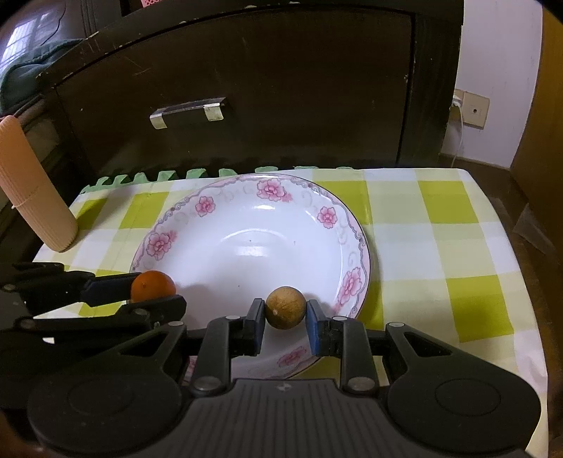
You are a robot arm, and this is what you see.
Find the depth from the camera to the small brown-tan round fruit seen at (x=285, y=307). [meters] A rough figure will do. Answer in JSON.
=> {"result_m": 0.14}
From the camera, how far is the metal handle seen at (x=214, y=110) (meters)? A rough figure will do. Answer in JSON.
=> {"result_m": 0.23}
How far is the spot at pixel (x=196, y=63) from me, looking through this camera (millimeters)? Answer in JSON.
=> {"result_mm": 209}
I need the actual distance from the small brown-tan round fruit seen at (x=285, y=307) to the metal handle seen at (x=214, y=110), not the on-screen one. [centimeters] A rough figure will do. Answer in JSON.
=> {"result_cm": 21}
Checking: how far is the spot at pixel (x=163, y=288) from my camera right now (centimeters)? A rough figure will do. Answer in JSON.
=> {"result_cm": 16}
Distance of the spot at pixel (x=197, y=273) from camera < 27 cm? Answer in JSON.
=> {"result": true}
